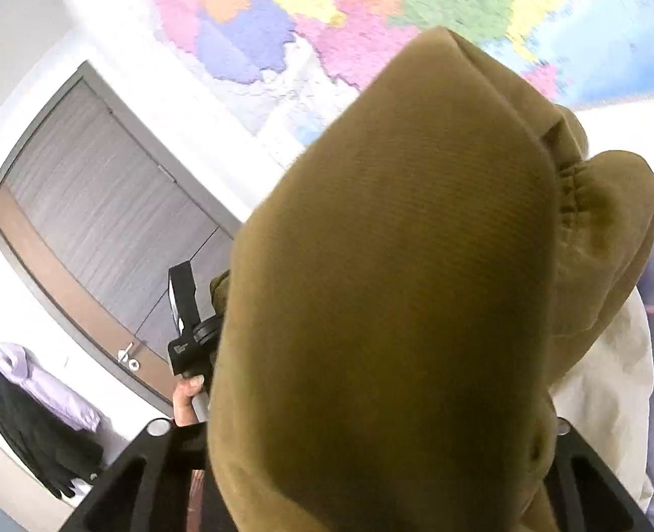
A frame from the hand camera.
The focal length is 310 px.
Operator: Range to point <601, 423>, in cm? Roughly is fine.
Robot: 13 cm.
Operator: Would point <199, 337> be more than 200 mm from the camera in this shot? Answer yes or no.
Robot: Yes.
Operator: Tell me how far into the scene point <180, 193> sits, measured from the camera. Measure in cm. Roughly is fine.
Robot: 129 cm.
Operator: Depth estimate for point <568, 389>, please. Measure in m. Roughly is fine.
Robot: 0.17 m.
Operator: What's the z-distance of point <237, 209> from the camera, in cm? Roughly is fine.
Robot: 140 cm.
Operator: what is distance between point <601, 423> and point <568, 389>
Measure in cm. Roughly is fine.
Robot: 4 cm.
